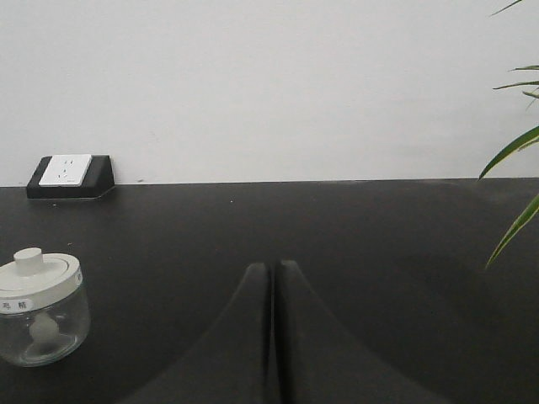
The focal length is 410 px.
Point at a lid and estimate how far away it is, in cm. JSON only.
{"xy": [38, 279], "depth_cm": 37.3}
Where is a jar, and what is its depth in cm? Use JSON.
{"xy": [44, 303], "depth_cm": 36.1}
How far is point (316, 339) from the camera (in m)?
0.08
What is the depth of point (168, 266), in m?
0.56
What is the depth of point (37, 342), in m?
0.37
